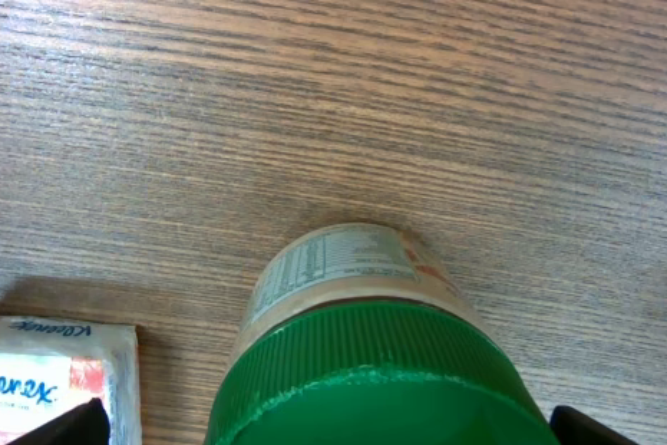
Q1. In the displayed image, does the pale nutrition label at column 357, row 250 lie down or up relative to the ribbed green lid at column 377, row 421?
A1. Up

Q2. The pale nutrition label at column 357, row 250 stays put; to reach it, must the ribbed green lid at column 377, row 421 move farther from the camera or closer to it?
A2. Farther

